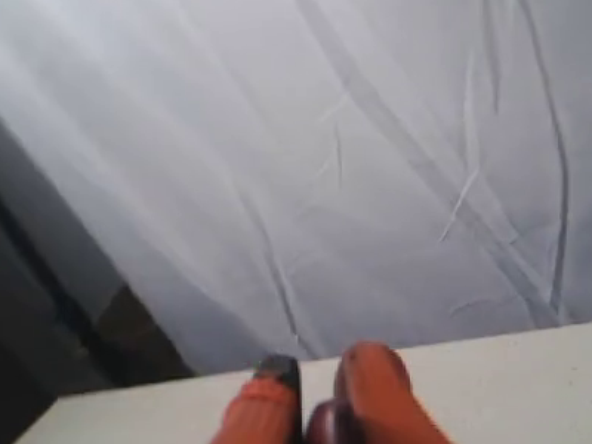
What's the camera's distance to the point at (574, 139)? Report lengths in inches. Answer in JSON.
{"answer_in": 21}
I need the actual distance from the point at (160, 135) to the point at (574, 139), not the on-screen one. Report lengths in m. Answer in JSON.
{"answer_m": 0.39}
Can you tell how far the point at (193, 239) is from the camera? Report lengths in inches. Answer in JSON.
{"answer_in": 31}
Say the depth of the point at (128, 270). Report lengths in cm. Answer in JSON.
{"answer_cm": 88}
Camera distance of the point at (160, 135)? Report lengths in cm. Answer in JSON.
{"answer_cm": 73}
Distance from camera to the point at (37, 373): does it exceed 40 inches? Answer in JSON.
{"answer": true}
